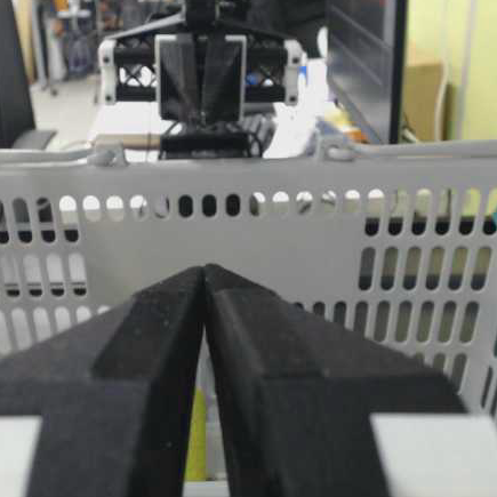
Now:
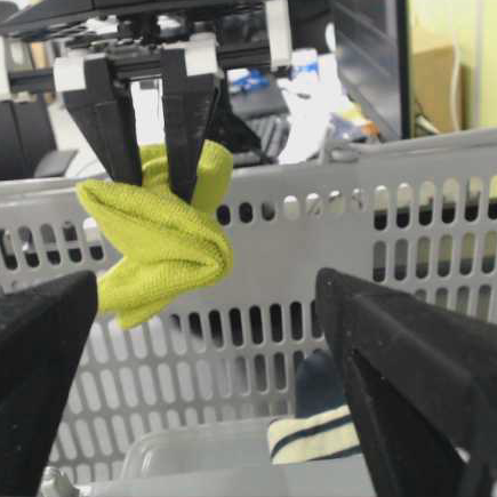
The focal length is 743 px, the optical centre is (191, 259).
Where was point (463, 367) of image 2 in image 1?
on the gripper
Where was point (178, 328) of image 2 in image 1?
hidden
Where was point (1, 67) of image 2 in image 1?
moved
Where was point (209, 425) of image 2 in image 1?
hidden
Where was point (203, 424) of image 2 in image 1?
hidden
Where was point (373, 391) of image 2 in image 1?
on the gripper
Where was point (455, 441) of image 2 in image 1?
on the gripper
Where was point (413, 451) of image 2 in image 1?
on the gripper
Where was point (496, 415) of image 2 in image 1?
on the gripper
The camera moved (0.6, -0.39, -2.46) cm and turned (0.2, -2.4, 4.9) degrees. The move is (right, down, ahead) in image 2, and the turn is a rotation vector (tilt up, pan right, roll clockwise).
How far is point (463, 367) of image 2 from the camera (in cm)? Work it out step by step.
Match in image 1: it moves with the camera, so can't triangulate
Depth ≈ 9.1 cm
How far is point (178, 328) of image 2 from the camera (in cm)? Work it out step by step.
Match in image 1: hidden, so can't triangulate
Depth ≈ 45.2 cm
